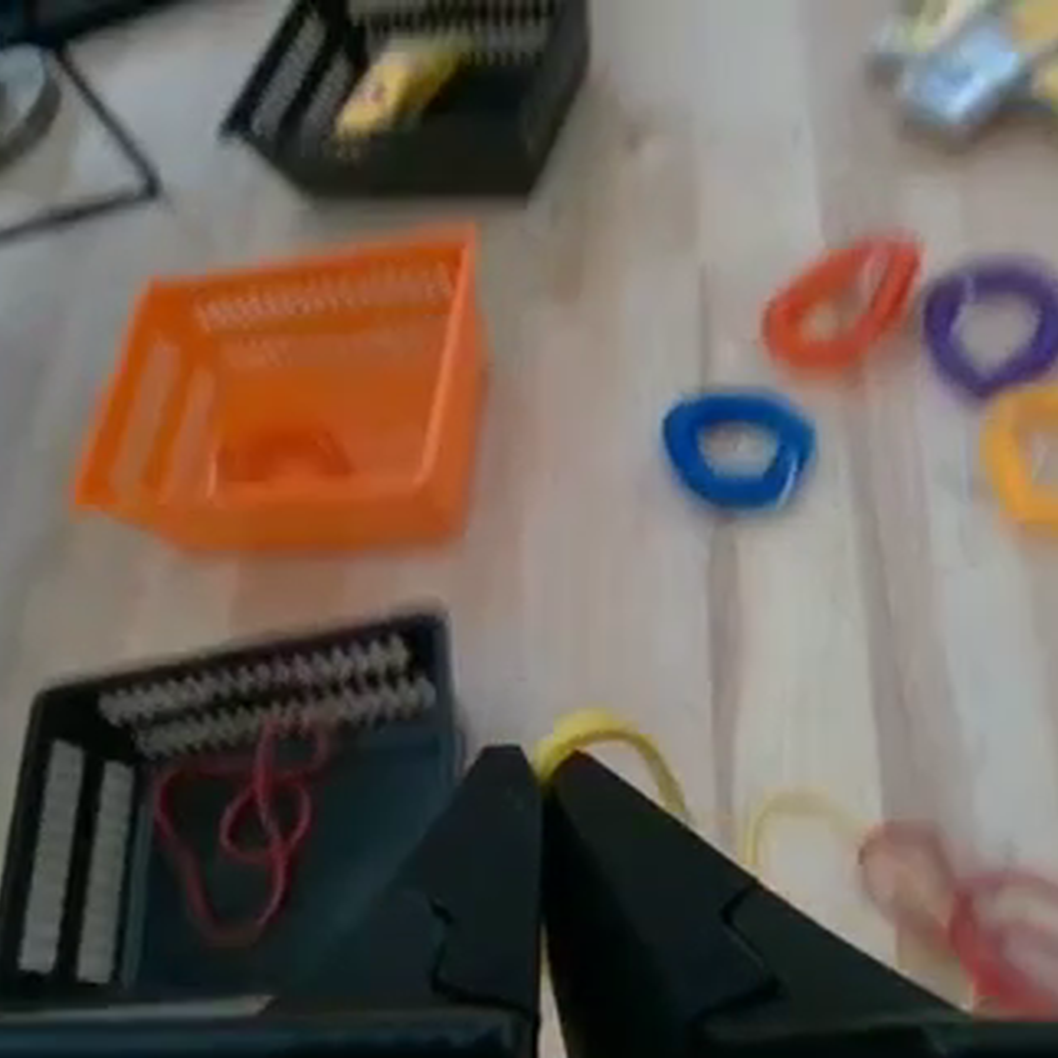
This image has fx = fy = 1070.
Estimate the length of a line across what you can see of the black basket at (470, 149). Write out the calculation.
Actual span ≈ 15.8 cm
Edges: (237, 98), (571, 98)
Span in the image = 571 - 237 = 334 px
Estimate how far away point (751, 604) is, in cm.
35.1
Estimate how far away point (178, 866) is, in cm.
38.2
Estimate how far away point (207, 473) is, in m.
0.464
